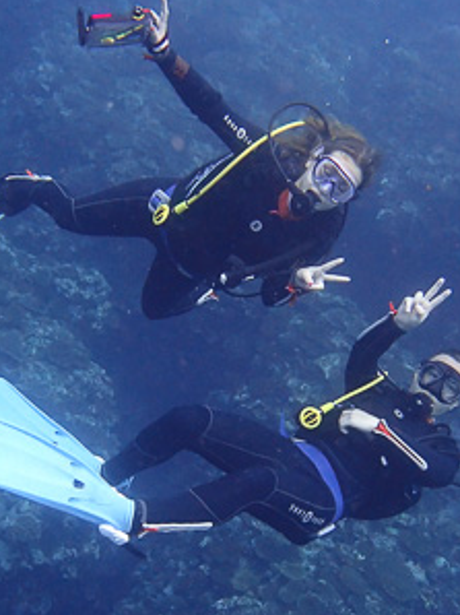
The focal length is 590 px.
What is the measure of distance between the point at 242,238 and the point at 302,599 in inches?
222

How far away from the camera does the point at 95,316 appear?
39.2ft

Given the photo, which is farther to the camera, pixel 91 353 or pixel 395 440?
pixel 91 353

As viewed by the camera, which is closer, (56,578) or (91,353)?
(56,578)

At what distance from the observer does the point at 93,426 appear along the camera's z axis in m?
10.1

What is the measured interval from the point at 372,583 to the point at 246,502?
585 centimetres

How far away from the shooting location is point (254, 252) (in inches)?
180

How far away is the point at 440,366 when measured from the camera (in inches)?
189

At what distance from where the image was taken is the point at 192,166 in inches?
575

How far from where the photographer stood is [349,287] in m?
14.5

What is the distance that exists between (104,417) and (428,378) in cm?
706

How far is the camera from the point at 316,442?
459cm

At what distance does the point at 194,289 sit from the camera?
5.44 meters

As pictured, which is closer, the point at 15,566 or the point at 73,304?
the point at 15,566

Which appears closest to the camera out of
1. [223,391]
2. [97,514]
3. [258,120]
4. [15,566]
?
[97,514]

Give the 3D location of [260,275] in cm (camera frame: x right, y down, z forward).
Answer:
(21, -20, 431)

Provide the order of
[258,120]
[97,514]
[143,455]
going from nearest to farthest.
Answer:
[97,514] < [143,455] < [258,120]

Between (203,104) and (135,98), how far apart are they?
1217 cm

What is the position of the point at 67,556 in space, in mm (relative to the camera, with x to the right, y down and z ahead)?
(-2487, 3775, 8385)

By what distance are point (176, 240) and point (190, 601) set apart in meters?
5.68

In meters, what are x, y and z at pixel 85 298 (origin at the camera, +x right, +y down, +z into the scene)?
(-2.95, -0.14, 12.04)

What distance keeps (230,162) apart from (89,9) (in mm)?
19031

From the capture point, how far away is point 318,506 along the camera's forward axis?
4.17m
